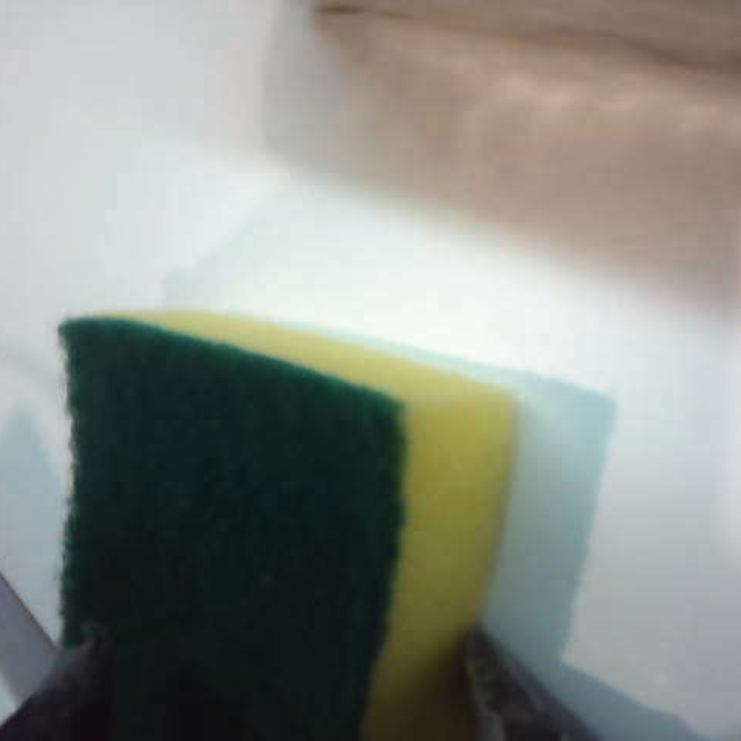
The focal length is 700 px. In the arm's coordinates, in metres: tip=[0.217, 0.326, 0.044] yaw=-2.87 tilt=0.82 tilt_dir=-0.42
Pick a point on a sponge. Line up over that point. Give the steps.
Sponge: at (277, 527)
Where the gripper would land: (295, 641)
Error right in the image ~ 0.003 m
Error up in the image ~ 0.017 m
Image right, in the arm's axes = (cos(yaw), sin(yaw)) = (cos(-2.87), sin(-2.87)) = (-0.963, -0.268)
Image up, in the arm's axes = (-sin(yaw), cos(yaw)) = (0.268, -0.963)
Move = error right * image right + error up * image up = 0.003 * (-0.963, -0.268) + 0.017 * (0.268, -0.963) = (0.002, -0.017) m
Target = tip + move = (0.217, 0.326) + (0.002, -0.017) = (0.219, 0.309) m
Distance to move = sqrt(0.002**2 + (-0.017)**2) = 0.017 m
Lined up already (within 0.02 m)? 0.017 < 0.02, so yes
